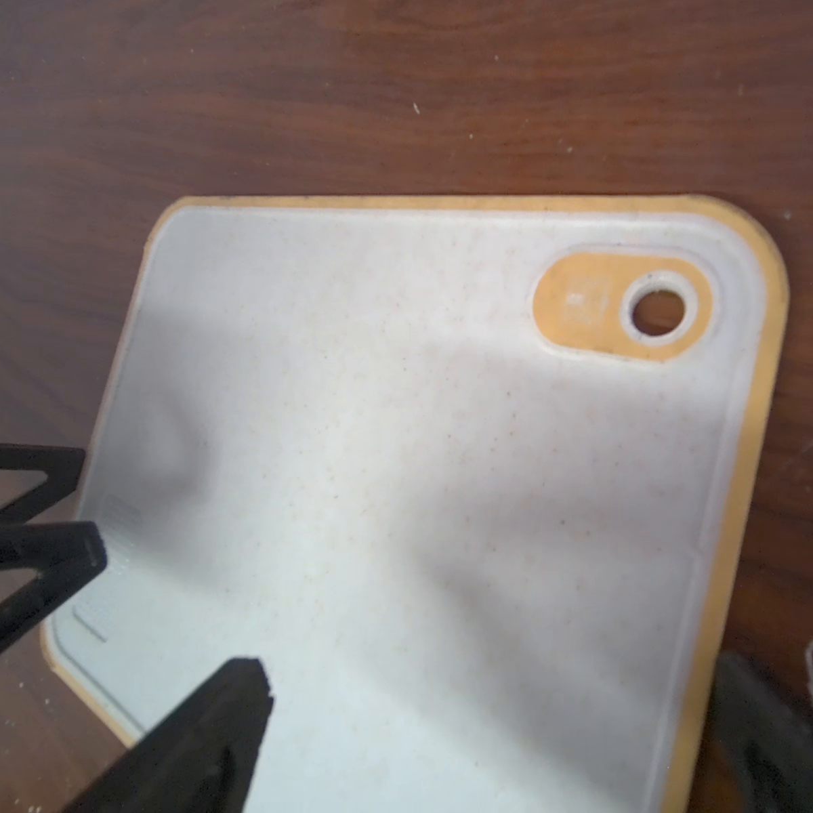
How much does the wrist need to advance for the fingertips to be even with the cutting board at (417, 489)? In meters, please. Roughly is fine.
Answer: Around 0.05m to go.
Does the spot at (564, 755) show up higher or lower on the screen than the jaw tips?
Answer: The spot at (564, 755) is lower in the shot.
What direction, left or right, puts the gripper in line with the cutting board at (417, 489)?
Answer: Pretty sure it's left.
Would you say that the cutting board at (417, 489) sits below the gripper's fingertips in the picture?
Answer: No.
